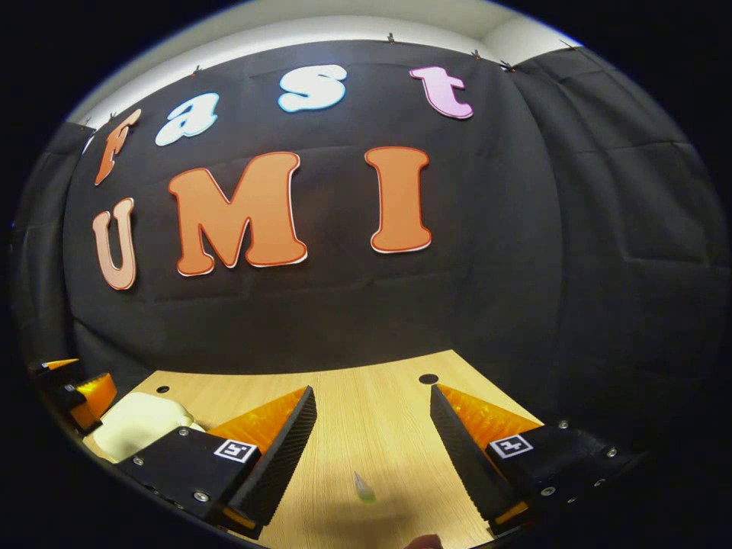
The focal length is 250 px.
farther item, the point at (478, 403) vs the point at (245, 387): The point at (245, 387)
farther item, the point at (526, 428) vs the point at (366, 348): The point at (366, 348)
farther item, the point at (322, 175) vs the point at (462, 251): The point at (462, 251)
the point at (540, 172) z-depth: 22.6 inches
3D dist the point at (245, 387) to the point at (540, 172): 47.2 inches
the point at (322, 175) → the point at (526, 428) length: 24.5 inches
